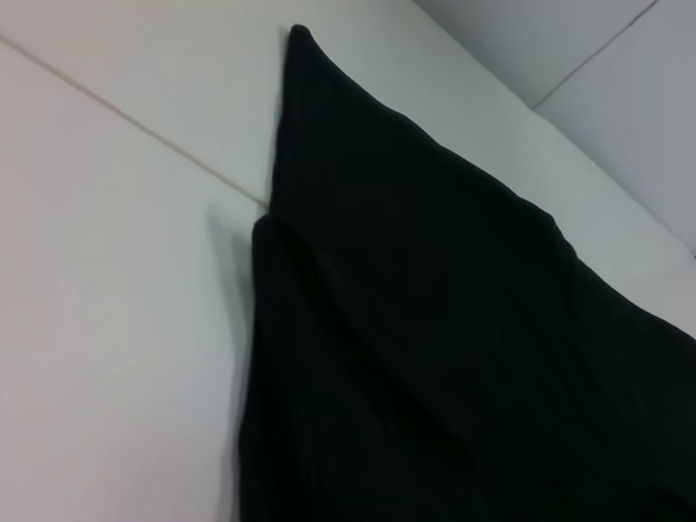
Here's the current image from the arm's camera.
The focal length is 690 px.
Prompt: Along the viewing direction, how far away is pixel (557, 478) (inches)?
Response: 13.4 inches

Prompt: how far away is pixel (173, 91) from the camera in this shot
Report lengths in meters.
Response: 0.316 meters

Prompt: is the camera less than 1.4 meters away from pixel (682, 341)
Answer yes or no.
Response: yes

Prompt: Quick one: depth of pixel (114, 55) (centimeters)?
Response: 30.0 centimeters

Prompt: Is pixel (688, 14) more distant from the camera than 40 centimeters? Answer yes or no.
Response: yes

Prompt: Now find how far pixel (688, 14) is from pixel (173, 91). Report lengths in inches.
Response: 29.9 inches

